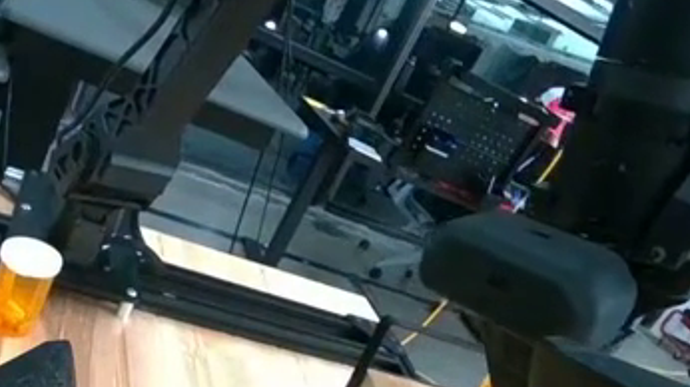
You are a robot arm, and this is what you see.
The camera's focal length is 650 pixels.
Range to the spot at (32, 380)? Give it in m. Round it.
Roughly 0.08 metres.
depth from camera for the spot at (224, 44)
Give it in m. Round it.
About 0.48 metres.
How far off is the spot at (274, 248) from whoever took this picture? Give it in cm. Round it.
Depth: 275 centimetres.
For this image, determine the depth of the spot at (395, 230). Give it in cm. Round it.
It's roughly 380 centimetres from the lens.
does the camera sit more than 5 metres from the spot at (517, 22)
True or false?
False
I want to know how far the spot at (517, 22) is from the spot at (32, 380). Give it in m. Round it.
4.05 metres
